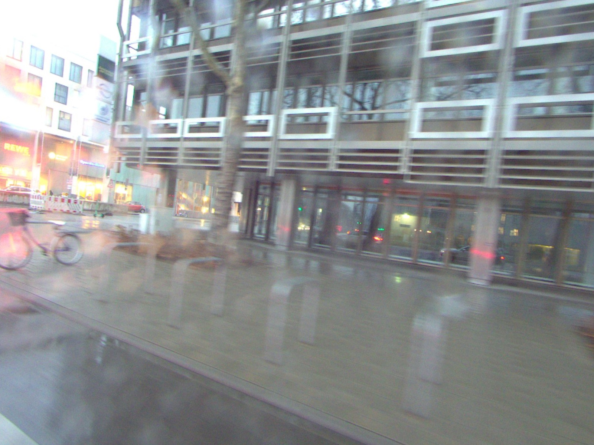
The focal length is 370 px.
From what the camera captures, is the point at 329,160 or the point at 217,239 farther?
the point at 329,160

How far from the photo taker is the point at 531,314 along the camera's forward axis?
827cm

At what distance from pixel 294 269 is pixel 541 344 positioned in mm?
6296

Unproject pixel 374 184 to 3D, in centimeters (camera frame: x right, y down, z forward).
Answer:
(318, -151, 1530)

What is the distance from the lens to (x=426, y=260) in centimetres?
1914

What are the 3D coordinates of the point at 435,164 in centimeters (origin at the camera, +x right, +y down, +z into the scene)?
(427, -171, 1158)

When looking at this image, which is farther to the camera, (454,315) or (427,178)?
(427,178)

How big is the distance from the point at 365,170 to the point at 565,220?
7493 mm

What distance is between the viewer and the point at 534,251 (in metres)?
18.1

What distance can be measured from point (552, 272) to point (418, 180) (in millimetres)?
9203

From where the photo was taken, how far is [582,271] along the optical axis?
1532 centimetres

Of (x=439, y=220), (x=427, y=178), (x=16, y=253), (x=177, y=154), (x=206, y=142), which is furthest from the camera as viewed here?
(x=439, y=220)

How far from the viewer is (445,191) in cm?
1532

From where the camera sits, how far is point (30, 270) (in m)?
6.74

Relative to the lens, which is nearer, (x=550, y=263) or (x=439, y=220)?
(x=550, y=263)

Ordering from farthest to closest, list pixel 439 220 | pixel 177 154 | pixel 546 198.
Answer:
pixel 439 220
pixel 177 154
pixel 546 198

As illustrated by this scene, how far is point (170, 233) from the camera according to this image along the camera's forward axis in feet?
41.6

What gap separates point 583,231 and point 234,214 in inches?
567

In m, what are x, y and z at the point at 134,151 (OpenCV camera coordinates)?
(-8.18, -3.43, 18.09)

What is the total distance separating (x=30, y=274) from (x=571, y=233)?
53.3 feet

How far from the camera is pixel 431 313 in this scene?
23.6 ft

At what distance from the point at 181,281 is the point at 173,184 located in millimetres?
12898

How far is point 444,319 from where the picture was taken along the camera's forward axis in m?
6.99
